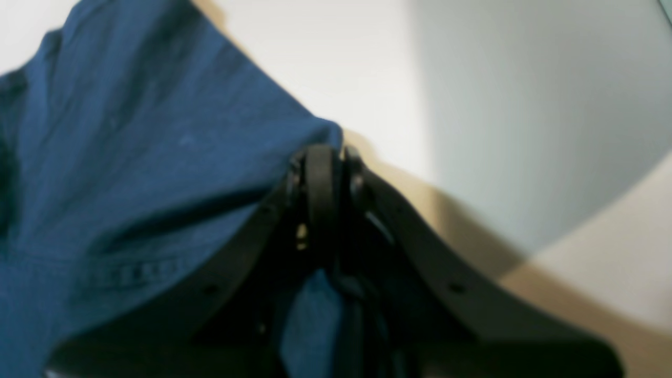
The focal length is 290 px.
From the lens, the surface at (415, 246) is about 0.068 meters away.
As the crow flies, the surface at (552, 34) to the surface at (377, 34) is 0.076 meters.
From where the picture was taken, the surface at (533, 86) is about 0.120 meters away.
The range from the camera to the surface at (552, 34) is 0.124 meters.
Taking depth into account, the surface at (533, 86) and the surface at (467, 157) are 0.042 meters apart.
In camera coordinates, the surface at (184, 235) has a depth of 0.127 meters.
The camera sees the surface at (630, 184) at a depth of 0.107 meters.
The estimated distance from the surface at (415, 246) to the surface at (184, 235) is 0.104 meters.
